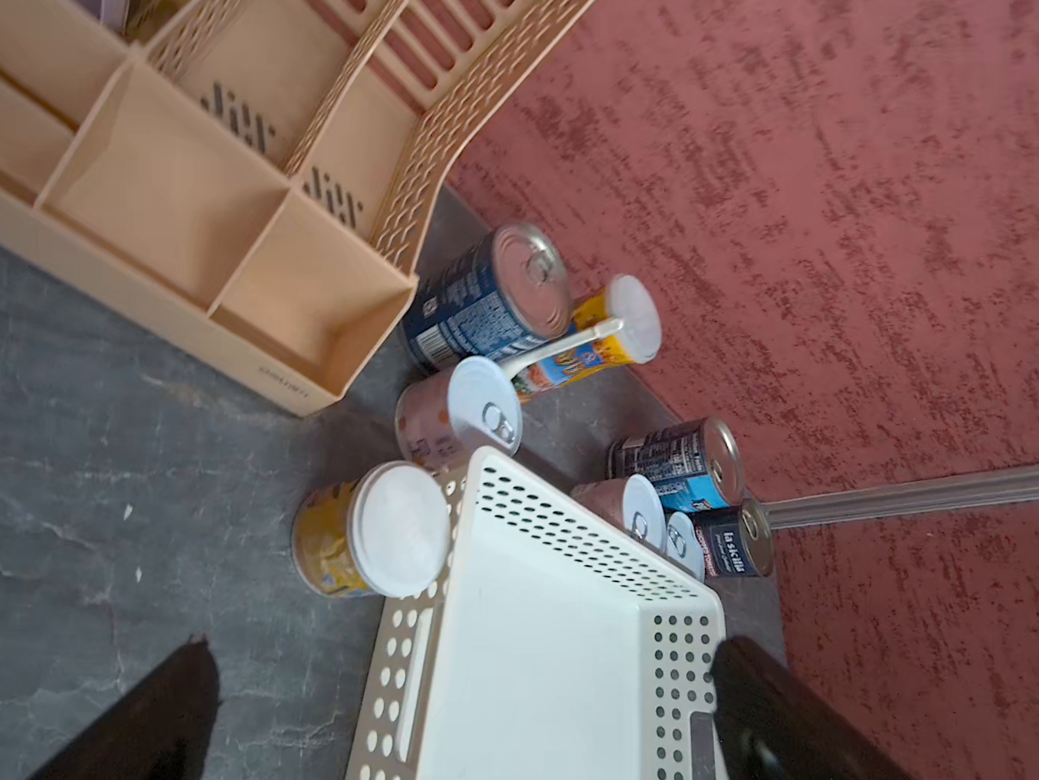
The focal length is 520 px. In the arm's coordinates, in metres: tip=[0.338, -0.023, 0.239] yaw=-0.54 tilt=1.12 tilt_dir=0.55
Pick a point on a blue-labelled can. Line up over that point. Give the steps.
Blue-labelled can: pixel (493, 307)
Spot straight below the gripper: (133, 651)
Error right in the picture ≈ 0.148 m
Error up in the picture ≈ 0.196 m
Picture right, in the arm's axes = (cos(yaw), sin(yaw)) = (cos(-0.54), sin(-0.54)) = (0.858, -0.514)
Picture up, in the arm's axes = (-sin(yaw), cos(yaw)) = (0.514, 0.858)
Move = error right * picture right + error up * picture up = 0.148 * (0.858, -0.514) + 0.196 * (0.514, 0.858) = (0.228, 0.092) m
New position = tip + move = (0.338, -0.023) + (0.228, 0.092) = (0.566, 0.069) m
Distance to move = sqrt(0.228^2 + 0.092^2) = 0.246 m
Already lined up (within 0.02 m)? 0.246 >= 0.02, so no
